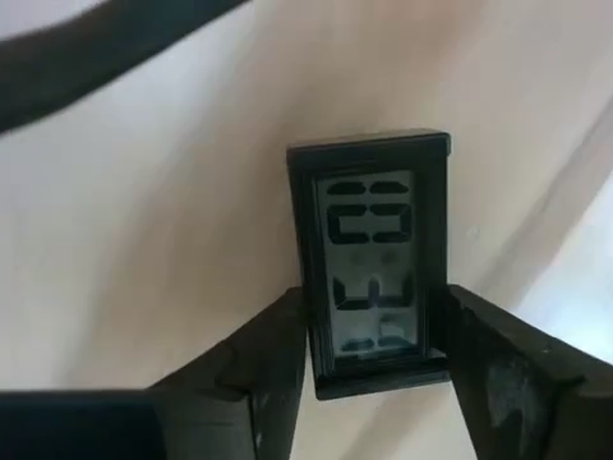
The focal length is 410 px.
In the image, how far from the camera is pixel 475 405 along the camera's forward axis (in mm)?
80

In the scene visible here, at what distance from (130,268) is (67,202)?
21mm

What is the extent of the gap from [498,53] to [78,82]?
0.336ft

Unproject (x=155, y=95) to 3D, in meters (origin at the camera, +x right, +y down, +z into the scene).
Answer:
(-0.035, -0.031, 0.099)

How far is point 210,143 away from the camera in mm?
103

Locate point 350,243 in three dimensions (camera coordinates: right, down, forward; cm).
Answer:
(1.0, 0.3, 9.6)

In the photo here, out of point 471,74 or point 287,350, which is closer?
point 287,350

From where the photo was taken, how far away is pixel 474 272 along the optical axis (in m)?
0.117

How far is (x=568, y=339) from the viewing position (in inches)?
4.94

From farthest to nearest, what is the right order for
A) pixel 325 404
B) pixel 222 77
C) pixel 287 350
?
pixel 325 404 > pixel 222 77 > pixel 287 350

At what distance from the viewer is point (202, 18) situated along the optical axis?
0.317 ft

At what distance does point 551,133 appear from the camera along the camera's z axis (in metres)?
0.110

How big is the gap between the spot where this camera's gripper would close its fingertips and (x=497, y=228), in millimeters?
42

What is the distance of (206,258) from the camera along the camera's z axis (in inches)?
4.30

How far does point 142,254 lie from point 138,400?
0.077 m

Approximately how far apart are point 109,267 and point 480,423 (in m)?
0.093

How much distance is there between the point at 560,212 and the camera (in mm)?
115

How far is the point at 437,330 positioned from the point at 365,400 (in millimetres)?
38

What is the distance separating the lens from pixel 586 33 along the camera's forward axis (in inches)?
4.12

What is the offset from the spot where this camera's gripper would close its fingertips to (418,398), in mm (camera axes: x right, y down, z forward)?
(16, 32, 17)

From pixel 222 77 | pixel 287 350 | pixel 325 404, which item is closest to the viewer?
pixel 287 350

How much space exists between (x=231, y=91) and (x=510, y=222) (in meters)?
0.084

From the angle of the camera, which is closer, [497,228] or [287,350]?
[287,350]

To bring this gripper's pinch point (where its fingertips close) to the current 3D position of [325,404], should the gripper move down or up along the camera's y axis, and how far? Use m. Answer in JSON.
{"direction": "down", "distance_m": 0.032}

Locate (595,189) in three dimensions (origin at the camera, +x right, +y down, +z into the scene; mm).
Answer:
(85, -12, 115)

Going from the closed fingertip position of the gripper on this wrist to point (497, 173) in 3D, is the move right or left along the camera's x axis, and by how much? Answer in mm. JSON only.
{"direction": "right", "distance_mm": 34}

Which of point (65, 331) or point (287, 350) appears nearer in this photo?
point (287, 350)
